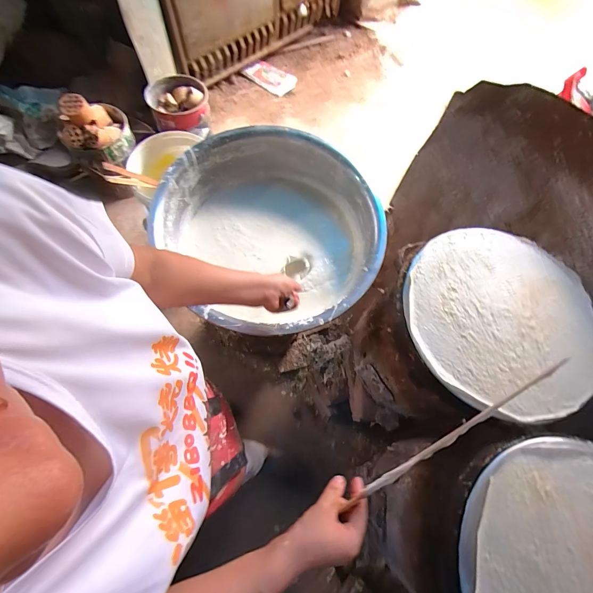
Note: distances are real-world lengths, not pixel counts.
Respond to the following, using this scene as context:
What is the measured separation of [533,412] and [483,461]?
0.415 feet

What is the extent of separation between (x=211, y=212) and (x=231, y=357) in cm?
76.3

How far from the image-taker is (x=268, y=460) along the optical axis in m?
1.185

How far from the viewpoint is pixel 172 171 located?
2.619 ft

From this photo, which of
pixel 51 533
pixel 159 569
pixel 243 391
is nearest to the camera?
pixel 51 533

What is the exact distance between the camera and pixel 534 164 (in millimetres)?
781

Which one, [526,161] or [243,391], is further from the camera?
[243,391]

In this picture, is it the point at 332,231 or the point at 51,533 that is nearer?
the point at 51,533

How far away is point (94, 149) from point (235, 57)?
4.328 feet

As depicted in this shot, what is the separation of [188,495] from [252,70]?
2.842m

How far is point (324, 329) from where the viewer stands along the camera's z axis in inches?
56.73

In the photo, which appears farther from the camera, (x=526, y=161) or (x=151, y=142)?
(x=151, y=142)

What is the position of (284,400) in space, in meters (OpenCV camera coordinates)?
(-0.053, 0.456, 1.373)

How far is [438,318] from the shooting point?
576 mm

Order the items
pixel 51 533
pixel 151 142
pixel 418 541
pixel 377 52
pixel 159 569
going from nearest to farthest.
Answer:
pixel 51 533 < pixel 159 569 < pixel 418 541 < pixel 151 142 < pixel 377 52

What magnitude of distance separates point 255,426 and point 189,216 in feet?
3.080

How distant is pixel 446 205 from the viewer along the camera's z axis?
1009 mm

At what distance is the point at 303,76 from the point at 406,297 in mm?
2354

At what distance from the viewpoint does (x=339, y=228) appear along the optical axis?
0.874 meters

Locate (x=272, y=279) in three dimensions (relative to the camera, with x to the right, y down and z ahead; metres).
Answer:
(-0.043, -0.031, 0.556)

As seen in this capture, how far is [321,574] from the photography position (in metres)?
1.085

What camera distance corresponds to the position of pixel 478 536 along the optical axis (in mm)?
448

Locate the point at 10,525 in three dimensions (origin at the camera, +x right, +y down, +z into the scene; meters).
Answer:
(-0.172, 0.138, 0.188)
